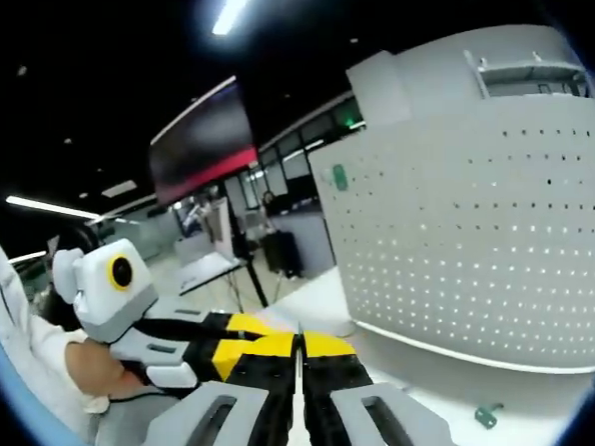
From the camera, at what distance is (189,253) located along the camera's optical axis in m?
3.72

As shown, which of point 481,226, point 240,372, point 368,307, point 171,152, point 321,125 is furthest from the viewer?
point 321,125

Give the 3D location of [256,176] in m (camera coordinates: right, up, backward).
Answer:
(-1.038, 1.201, -5.302)

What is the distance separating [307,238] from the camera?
257.0 centimetres

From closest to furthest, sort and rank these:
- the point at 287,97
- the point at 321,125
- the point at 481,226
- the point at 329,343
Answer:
the point at 329,343 < the point at 481,226 < the point at 287,97 < the point at 321,125

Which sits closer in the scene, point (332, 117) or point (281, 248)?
point (281, 248)

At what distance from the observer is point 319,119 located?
3.93m

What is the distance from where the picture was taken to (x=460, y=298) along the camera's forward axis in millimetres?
219

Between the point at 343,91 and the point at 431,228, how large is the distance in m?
3.82

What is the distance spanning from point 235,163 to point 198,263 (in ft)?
1.85

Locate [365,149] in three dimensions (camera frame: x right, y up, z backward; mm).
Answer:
(97, 107, -282)

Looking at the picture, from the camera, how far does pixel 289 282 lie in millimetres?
2615

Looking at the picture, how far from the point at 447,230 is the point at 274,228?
280.0 cm

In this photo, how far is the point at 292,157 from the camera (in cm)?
466.6

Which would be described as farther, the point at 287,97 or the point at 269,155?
the point at 269,155

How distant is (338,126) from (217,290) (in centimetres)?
347.6

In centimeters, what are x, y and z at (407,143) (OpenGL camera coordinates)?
(13.7, 10.2, -22.8)

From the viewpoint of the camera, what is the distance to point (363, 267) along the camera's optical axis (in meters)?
0.36

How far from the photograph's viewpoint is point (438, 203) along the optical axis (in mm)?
221

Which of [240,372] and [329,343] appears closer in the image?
[240,372]

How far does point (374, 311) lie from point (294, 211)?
2532mm

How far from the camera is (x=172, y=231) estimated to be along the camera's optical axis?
481.1 centimetres

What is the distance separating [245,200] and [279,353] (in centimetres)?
532.9
